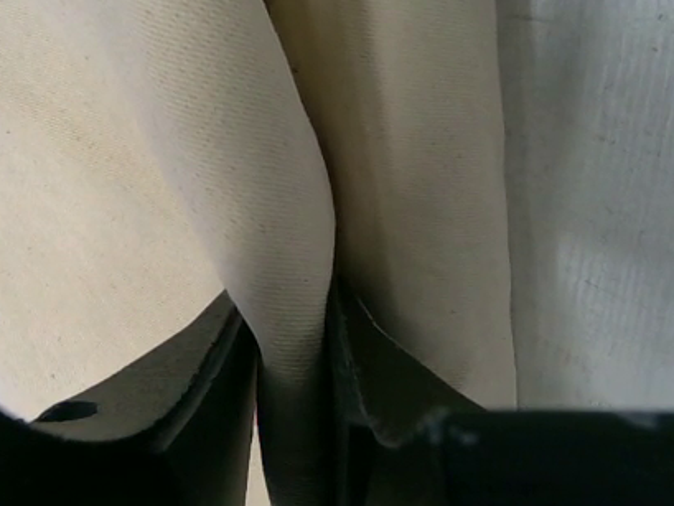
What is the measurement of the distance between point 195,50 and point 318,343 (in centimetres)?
5.7

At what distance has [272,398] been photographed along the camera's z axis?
0.12 meters

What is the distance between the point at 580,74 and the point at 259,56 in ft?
0.27

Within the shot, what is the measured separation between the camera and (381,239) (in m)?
0.14

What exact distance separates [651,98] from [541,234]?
43 millimetres

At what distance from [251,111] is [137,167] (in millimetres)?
73

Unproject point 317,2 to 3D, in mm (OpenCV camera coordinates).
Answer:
(-4, -51, 130)

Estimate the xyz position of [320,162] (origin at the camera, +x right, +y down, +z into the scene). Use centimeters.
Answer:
(-0.3, -1.7, 11.9)

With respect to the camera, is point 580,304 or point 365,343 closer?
point 365,343

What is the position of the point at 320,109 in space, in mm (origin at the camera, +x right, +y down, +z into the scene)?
(-4, -31, 137)

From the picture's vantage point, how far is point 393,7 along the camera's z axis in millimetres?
123

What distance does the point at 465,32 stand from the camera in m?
0.13

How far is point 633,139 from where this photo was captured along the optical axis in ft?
0.49

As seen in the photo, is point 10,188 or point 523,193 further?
point 10,188

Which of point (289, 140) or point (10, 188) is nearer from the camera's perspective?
point (289, 140)

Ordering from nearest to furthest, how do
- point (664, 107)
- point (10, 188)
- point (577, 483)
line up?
point (577, 483) → point (664, 107) → point (10, 188)

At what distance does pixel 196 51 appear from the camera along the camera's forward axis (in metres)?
0.10

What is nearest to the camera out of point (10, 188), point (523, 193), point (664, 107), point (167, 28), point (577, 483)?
point (577, 483)

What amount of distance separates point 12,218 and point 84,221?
1.38 inches

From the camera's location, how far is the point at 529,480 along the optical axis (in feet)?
0.10

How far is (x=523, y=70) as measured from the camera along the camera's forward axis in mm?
154

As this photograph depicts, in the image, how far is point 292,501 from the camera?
0.420ft

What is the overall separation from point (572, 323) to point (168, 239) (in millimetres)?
109
